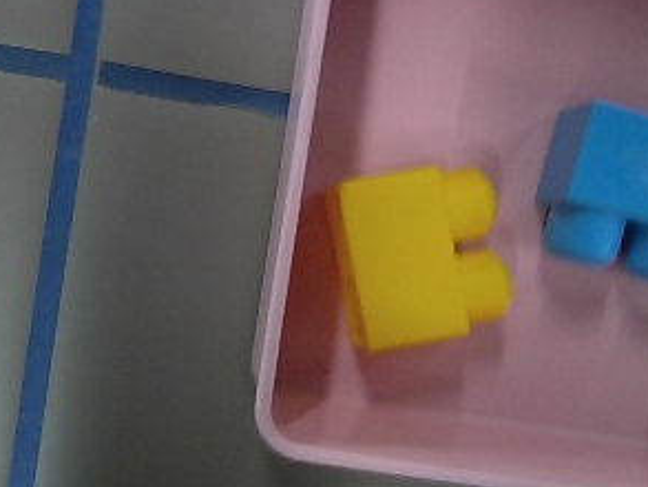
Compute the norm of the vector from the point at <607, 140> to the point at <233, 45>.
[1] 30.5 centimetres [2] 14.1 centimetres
[2]
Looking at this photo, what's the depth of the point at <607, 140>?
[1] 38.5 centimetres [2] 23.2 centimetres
[1]
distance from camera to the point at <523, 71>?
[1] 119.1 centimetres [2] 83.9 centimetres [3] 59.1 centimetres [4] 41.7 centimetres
[4]
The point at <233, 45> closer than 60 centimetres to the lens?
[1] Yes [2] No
[1]
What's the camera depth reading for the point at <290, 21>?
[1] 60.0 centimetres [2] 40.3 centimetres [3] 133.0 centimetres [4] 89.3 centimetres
[2]
